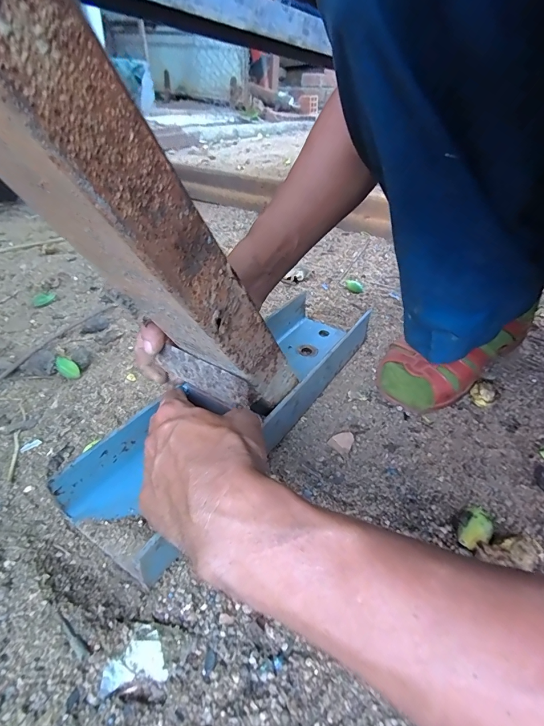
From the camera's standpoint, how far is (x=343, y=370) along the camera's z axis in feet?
1.457

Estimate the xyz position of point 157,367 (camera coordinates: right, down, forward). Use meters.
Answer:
(-0.104, 0.004, 0.341)

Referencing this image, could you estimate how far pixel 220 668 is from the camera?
0.718ft

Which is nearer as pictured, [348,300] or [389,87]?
[389,87]

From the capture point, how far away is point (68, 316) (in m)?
0.537

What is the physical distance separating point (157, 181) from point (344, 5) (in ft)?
0.387

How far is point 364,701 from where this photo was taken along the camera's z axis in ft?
0.686

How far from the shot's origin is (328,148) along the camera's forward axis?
357 mm

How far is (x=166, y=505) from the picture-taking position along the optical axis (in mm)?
223

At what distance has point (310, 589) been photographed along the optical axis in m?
0.152

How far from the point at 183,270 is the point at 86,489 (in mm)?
208

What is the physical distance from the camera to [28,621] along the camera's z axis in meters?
0.229

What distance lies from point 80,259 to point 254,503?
0.680 m

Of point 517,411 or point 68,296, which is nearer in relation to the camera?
point 517,411

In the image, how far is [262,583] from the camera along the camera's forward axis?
0.161 m

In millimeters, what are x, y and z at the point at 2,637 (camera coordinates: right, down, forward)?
(-165, 168, 228)

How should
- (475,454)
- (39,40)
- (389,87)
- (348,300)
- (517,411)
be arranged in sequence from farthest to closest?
1. (348,300)
2. (517,411)
3. (475,454)
4. (389,87)
5. (39,40)

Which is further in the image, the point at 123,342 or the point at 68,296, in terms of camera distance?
the point at 68,296

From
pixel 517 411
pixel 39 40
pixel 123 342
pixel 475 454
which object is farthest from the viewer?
pixel 123 342

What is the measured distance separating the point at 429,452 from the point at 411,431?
0.088 feet

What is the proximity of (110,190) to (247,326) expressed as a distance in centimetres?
12.9

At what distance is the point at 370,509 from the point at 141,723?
0.646 feet

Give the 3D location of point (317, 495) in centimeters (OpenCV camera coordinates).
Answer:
(3.8, 11.1, 31.2)
